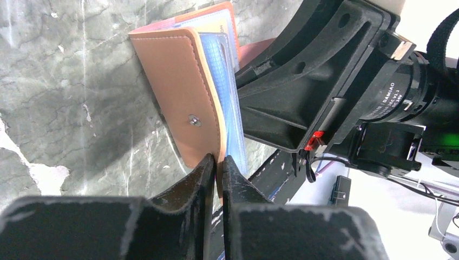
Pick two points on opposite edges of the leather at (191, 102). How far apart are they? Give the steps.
Actual size ≈ 7.8 cm
Opposite edges: (162, 30), (218, 165)
Apparent size = sqrt((218 - 162)^2 + (165 - 30)^2) = 146 px
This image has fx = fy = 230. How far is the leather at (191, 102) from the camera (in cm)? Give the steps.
Distance from the camera = focal length * actual size / apparent size = 230 * 7.8 / 146 = 12.3 cm
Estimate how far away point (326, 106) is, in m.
0.149
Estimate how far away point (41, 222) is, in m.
0.033
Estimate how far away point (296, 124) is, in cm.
16.2
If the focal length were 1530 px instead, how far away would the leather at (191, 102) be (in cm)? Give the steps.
Distance from the camera = focal length * actual size / apparent size = 1530 * 7.8 / 146 = 81.7 cm
